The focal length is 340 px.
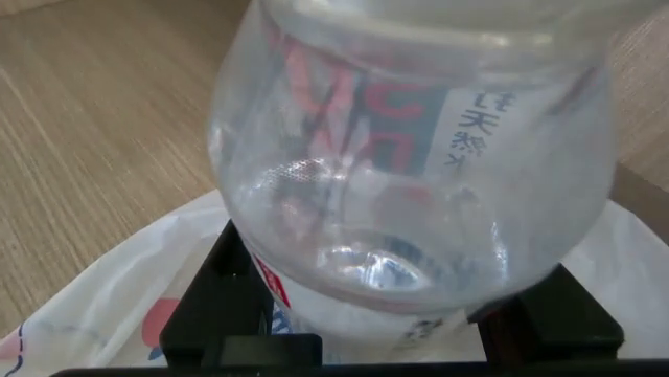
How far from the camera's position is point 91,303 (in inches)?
7.22

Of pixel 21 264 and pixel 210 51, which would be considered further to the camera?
pixel 210 51

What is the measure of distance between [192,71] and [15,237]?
19.7 centimetres

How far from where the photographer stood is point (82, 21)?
13.80 inches

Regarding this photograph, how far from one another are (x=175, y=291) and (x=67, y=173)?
0.459 ft

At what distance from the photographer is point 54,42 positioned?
328 millimetres

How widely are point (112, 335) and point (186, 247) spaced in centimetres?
5.9

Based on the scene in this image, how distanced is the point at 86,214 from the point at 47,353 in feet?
0.333

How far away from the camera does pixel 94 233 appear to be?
0.764 feet

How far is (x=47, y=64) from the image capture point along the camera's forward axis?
311mm

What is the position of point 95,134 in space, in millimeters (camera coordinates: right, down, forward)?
(-195, -43, 278)

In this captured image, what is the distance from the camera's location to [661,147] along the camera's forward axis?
11.27 inches

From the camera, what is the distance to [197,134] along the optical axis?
0.291 m

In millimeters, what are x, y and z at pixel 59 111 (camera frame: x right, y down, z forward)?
(-231, -64, 285)

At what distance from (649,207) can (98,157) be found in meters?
0.468

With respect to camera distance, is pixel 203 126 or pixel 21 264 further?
pixel 203 126

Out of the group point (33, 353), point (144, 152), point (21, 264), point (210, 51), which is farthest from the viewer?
point (210, 51)

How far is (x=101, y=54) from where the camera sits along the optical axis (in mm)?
328

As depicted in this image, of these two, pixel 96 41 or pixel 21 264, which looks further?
pixel 96 41

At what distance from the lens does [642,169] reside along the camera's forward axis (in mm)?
304

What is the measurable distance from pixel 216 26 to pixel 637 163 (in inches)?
17.31

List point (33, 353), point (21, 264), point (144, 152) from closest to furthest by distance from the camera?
point (33, 353), point (21, 264), point (144, 152)

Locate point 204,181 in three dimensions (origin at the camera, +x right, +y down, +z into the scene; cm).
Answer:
(-10.1, -0.4, 26.7)
